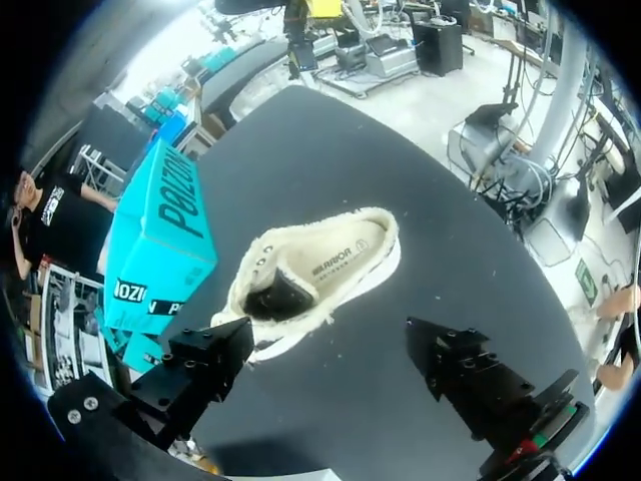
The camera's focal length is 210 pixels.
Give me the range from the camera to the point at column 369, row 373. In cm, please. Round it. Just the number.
21
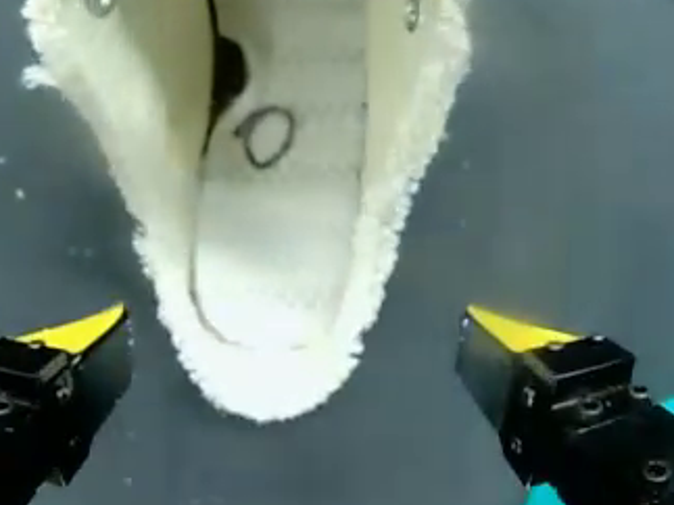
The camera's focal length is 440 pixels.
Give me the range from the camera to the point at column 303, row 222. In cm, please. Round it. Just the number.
17
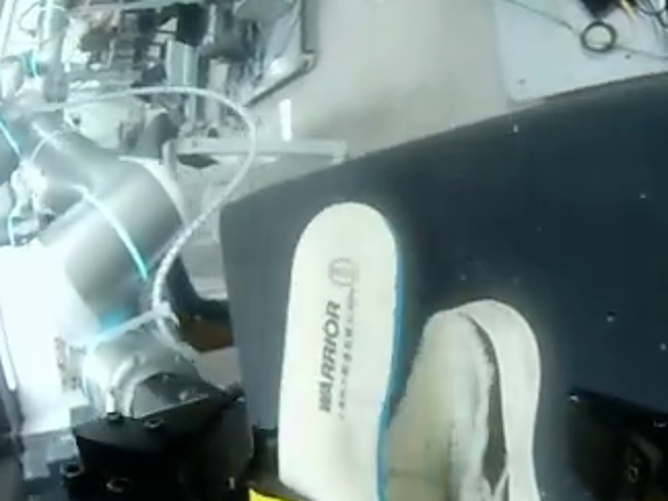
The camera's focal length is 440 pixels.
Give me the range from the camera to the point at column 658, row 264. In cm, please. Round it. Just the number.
20
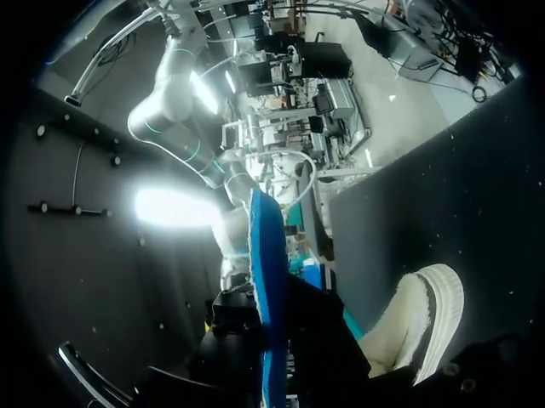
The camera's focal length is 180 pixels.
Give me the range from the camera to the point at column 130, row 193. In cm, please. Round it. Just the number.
175
